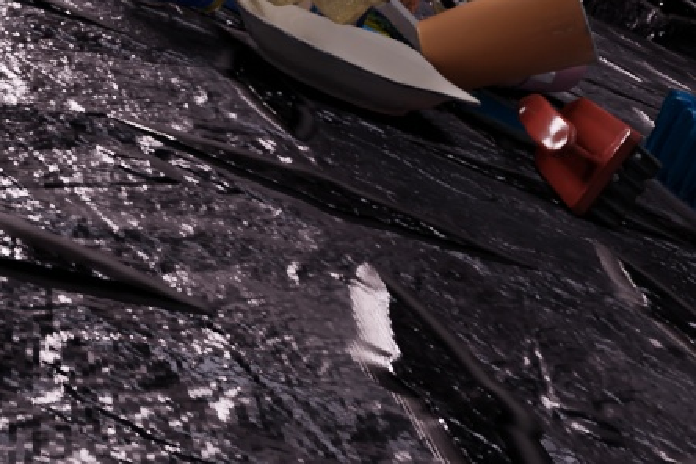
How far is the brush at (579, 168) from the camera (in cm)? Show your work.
Edges: (520, 100), (643, 192)
True span parallel to the image plane ≈ 10.1 cm
Span in the image = sqrt((643 - 520)^2 + (192 - 100)^2) = 154 px
Focal length ≈ 1440 px
Distance = focal length * true span / span in the image = 1440 * 10.1 / 154 = 94.4 cm
